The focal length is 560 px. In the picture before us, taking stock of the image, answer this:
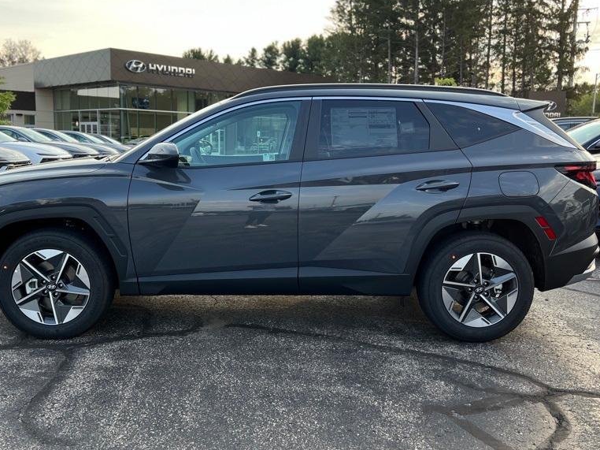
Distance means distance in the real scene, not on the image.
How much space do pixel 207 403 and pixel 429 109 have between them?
2.52 metres

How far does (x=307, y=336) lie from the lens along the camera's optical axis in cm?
421

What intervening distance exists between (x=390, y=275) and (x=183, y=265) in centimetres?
145

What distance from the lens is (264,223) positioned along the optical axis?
3854 mm

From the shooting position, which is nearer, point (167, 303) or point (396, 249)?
point (396, 249)

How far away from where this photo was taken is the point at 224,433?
2855mm

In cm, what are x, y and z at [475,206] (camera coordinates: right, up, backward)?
(122, 13, -397)

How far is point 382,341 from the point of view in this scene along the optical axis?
4161 mm

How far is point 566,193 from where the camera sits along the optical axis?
13.3ft

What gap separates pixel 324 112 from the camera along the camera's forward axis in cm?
402

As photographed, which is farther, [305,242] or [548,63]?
[548,63]

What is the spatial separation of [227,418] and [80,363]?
124 centimetres

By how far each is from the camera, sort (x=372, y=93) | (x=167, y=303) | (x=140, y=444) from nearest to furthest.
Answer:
1. (x=140, y=444)
2. (x=372, y=93)
3. (x=167, y=303)

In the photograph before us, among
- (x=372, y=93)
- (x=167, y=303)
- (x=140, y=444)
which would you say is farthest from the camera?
(x=167, y=303)

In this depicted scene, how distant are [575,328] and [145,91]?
41.3m

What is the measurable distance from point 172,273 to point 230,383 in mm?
938

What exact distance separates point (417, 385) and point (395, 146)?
1.63 metres

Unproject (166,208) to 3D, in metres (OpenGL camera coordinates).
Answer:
(-0.92, 0.11, -3.84)

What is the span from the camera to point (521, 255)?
4056mm

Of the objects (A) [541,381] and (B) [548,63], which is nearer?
(A) [541,381]

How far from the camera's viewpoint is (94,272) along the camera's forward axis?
12.9ft

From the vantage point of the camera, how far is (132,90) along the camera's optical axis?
4128cm

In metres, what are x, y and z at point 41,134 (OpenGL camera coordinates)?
(-8.71, 3.05, -18.54)
